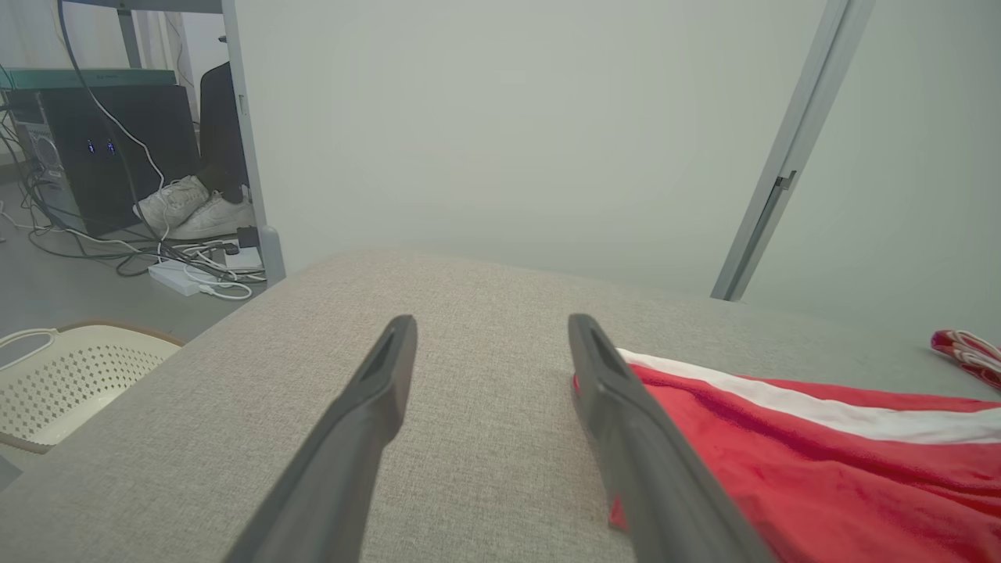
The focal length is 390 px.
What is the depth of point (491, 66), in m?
0.665
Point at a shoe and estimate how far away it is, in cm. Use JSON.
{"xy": [172, 204], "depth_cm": 127.4}
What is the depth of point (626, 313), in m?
0.409
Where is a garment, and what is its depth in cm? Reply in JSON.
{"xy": [856, 470], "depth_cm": 20.9}
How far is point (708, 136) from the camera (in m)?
0.660
